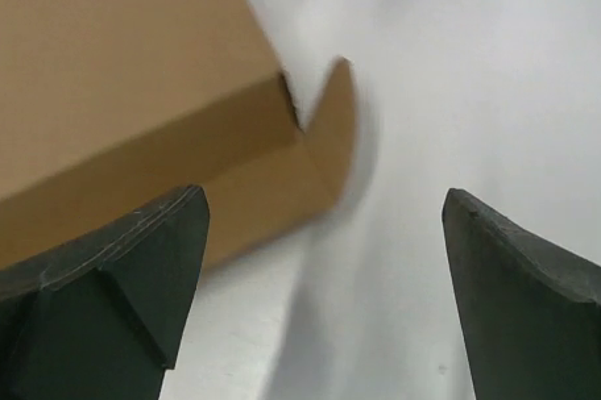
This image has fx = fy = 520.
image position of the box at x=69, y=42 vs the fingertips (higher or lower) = Higher.
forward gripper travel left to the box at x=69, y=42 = 99mm.
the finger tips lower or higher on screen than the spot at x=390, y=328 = Higher.
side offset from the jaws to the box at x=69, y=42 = Left 121mm.
